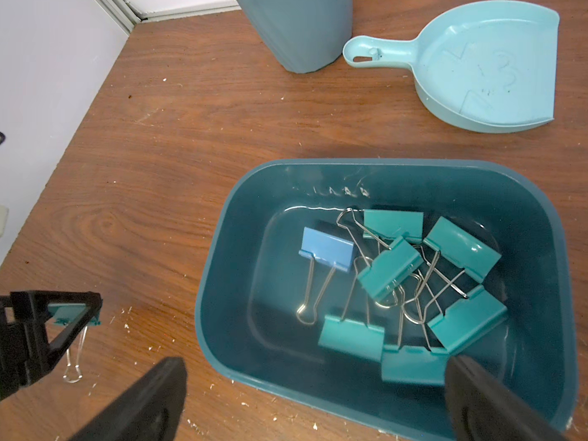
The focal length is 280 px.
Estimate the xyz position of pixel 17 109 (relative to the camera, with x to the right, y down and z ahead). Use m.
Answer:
(-0.465, -0.174, 0.476)

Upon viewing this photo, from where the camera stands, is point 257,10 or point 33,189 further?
point 33,189

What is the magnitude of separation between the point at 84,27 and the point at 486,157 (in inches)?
27.98

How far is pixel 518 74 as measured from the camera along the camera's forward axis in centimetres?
27.3

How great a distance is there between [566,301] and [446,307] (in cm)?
7.9

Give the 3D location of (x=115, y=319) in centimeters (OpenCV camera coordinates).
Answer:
(-21.3, 11.0, 34.2)

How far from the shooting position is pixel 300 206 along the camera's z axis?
0.30 metres

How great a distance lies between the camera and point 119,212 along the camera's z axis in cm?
40.9

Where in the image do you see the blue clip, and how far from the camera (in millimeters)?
[325,252], 264 millimeters

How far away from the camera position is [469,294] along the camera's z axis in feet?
0.72

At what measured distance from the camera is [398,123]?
1.003ft

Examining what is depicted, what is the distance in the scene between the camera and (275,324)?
271 millimetres

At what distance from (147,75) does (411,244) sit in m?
0.54

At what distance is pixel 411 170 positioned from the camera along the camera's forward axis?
214mm

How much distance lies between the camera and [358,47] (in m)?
0.31

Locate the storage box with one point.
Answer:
(367, 164)

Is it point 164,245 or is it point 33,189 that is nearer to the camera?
point 164,245

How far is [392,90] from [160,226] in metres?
0.33

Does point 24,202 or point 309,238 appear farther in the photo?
point 24,202
